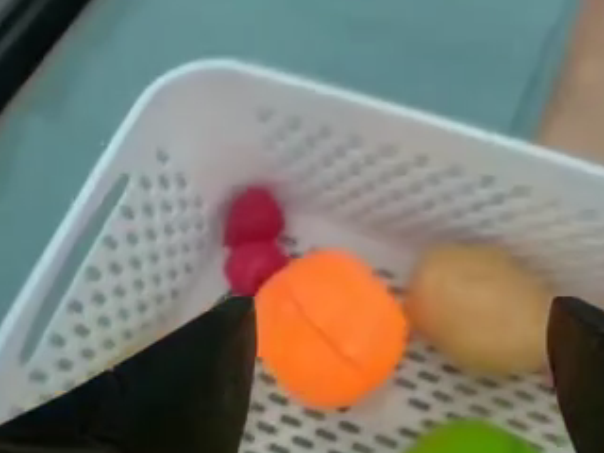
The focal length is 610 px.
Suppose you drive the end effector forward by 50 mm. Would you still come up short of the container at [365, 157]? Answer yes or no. Yes
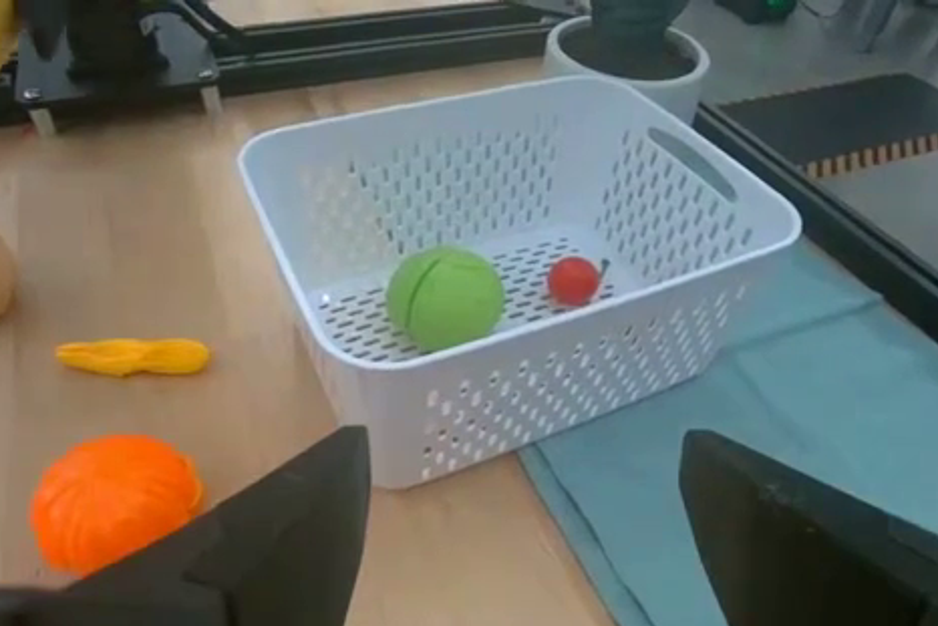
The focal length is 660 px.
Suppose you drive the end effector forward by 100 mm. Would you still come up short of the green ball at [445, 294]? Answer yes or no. Yes
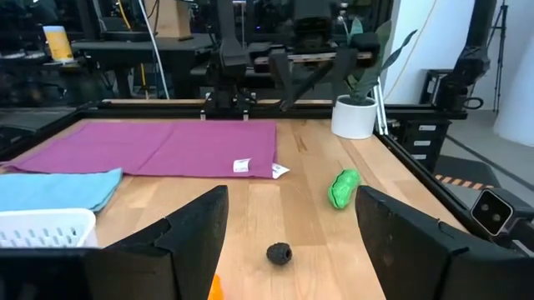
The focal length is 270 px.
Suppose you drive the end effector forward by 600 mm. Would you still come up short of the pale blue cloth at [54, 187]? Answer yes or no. No
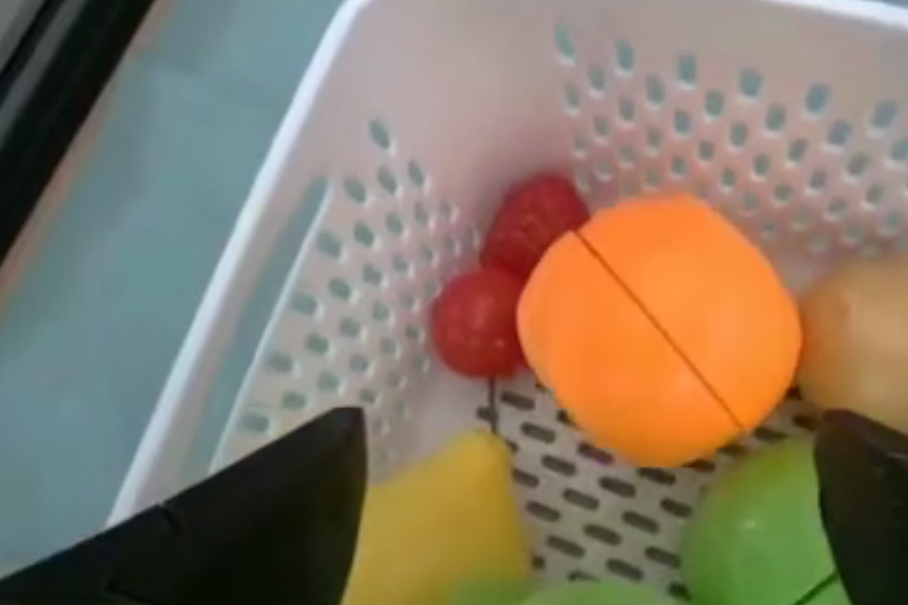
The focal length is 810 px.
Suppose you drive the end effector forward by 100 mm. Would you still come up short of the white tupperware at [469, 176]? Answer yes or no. No
